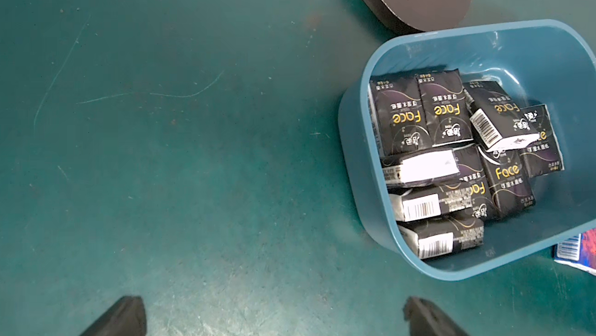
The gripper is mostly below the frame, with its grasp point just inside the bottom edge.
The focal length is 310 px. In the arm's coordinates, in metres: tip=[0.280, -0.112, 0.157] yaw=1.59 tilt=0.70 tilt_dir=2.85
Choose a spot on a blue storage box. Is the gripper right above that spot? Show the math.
Blue storage box: at (584, 162)
Spot straight below the gripper: (229, 252)
Gap right in the picture ≈ 0.319 m
Gap up in the picture ≈ 0.069 m
Picture right, in the arm's axes = (cos(yaw), sin(yaw)) = (cos(1.59), sin(1.59)) = (-0.019, 1.000)
Picture up, in the arm's axes = (-sin(yaw), cos(yaw)) = (-1.000, -0.019)
Move = gap right * picture right + gap up * picture up = 0.319 * (-0.019, 1.000) + 0.069 * (-1.000, -0.019) = (-0.075, 0.318) m
Target = tip + move = (0.280, -0.112) + (-0.075, 0.318) = (0.205, 0.206) m
Distance to move = sqrt((-0.075)^2 + 0.318^2) = 0.327 m
Lined up (within 0.02 m)? 0.327 >= 0.02, so no
